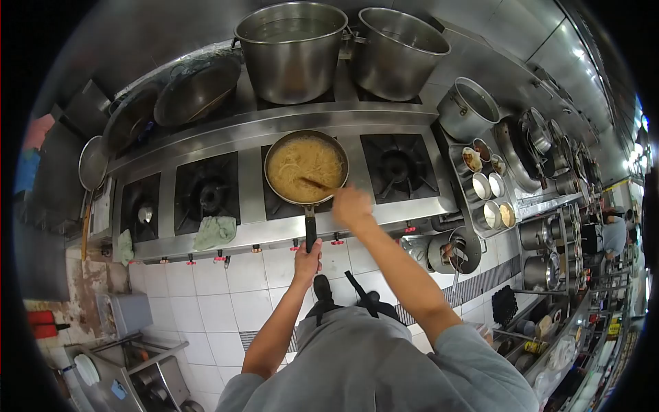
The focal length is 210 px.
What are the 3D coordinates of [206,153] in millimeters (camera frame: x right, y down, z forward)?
(-561, -289, 753)

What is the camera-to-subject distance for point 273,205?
0.715m

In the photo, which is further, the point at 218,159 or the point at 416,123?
the point at 416,123

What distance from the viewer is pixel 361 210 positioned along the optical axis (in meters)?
0.437

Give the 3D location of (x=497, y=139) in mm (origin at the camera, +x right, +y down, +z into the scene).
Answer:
(1010, -506, 960)

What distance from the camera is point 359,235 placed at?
0.419 meters

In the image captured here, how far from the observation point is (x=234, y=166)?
736 mm

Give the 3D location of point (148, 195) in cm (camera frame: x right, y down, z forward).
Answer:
(-88.5, -11.6, 69.4)

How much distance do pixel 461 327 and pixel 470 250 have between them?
0.970m

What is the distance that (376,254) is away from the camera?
0.404 m

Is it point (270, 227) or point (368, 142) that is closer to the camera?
point (270, 227)

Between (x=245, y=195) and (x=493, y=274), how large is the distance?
214.3cm

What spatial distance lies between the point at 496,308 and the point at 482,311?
0.209 m

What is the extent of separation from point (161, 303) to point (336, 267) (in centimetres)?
146.8

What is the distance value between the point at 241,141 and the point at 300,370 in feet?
2.923

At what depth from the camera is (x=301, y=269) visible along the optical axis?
52.0 centimetres

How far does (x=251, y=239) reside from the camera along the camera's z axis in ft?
2.354

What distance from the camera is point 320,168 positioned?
727 millimetres

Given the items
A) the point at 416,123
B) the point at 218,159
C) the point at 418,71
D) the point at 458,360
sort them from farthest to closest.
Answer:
the point at 416,123
the point at 218,159
the point at 418,71
the point at 458,360

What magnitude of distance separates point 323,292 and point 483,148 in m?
1.272

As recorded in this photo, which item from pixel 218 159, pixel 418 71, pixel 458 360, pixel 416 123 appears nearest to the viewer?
pixel 458 360

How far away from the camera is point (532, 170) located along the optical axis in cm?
86.0
